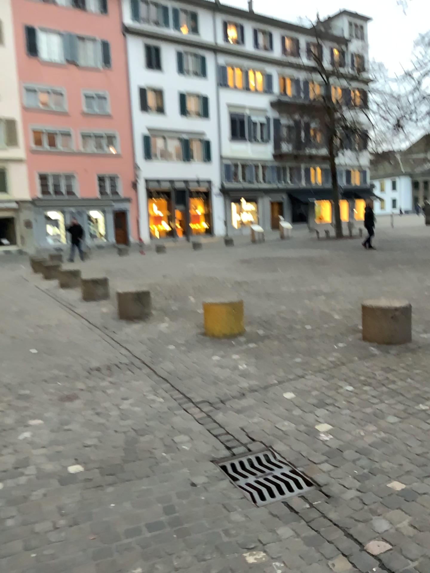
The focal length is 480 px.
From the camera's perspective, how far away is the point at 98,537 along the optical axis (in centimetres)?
207

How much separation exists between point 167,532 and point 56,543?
48 centimetres

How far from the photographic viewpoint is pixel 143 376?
4.28m

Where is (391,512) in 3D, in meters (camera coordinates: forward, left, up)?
(2.17, -0.81, -1.06)

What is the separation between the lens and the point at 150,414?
135 inches

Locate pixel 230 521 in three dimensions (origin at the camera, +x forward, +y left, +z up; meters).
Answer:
(2.18, -0.08, -1.10)

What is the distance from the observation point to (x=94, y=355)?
4.87 meters

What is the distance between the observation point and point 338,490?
2396mm

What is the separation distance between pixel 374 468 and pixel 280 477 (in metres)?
0.51

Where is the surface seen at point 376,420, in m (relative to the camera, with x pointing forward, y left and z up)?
(3.10, -1.05, -0.91)

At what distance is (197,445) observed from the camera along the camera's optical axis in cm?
294

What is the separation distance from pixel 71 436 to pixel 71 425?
0.17m

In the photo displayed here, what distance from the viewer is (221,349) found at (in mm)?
4840

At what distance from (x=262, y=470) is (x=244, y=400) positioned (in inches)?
38.6

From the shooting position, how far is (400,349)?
4492 mm

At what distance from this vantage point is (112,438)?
3033mm
